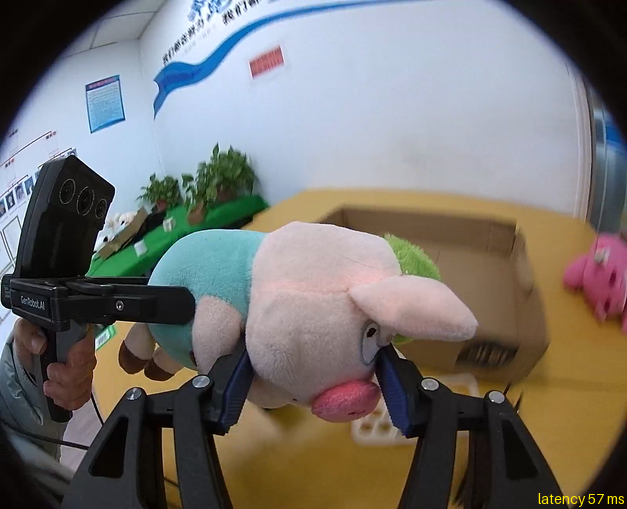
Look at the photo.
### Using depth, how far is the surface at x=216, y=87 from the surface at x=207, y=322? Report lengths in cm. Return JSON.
{"answer_cm": 163.4}

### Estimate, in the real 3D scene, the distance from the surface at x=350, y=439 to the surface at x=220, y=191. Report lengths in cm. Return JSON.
{"answer_cm": 135.7}

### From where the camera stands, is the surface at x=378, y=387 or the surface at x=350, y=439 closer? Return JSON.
{"answer": "surface at x=378, y=387"}

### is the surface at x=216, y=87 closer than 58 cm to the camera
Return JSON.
{"answer": false}

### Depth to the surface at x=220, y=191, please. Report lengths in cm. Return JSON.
{"answer_cm": 125.9}

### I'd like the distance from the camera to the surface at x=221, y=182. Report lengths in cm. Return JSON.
{"answer_cm": 121.0}

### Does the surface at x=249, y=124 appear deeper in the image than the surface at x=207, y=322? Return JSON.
{"answer": true}

